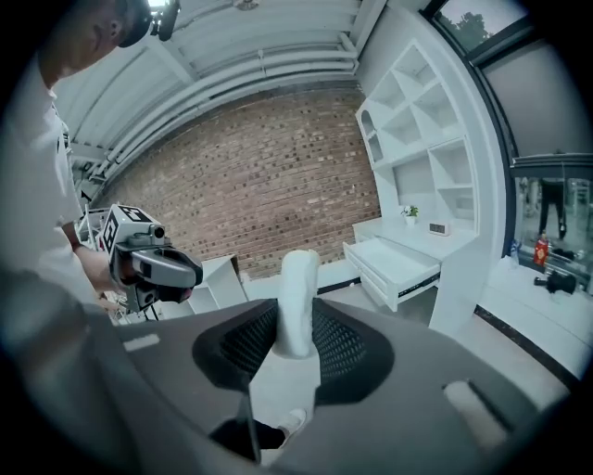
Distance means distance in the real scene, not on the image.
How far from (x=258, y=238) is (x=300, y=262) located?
4.856ft

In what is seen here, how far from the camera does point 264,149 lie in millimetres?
1350

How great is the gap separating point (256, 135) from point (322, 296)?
198.3cm

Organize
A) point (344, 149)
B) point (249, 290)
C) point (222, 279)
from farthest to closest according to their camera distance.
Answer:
point (249, 290), point (344, 149), point (222, 279)

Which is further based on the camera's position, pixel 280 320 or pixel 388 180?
pixel 388 180

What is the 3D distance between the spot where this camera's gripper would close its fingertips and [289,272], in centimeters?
2.3

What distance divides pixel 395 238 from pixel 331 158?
1.08 meters

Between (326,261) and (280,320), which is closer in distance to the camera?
(280,320)

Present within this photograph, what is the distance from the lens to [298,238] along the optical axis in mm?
1549

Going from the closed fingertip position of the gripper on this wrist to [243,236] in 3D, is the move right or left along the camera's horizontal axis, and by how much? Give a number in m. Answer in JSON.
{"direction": "left", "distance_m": 0.599}

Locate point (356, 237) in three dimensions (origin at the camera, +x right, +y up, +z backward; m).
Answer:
(0.626, -0.039, -1.401)

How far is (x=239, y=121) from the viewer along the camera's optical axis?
126.8 cm

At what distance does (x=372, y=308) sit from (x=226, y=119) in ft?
8.50

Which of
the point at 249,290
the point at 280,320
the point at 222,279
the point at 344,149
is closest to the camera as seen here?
the point at 280,320

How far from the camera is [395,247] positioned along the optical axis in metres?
0.83

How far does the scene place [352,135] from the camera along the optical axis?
1.33 metres

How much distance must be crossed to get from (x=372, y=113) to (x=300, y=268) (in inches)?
60.84

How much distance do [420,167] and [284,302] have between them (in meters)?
1.56

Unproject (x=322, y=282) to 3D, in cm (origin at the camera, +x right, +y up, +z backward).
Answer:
(31.3, -57.7, -160.5)

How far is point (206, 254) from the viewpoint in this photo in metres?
1.55

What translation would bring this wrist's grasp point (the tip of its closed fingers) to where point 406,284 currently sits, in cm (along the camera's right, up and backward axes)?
(44.5, -14.7, -35.1)

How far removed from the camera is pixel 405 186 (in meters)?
1.22

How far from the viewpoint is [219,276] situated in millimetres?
1158

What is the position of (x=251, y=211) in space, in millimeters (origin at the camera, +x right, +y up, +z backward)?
(-493, 243, -1476)

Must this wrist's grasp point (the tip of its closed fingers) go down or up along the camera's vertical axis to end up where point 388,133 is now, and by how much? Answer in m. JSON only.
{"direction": "up", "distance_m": 0.956}

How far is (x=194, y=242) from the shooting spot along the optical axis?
1520 millimetres

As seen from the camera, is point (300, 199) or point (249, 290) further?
point (249, 290)
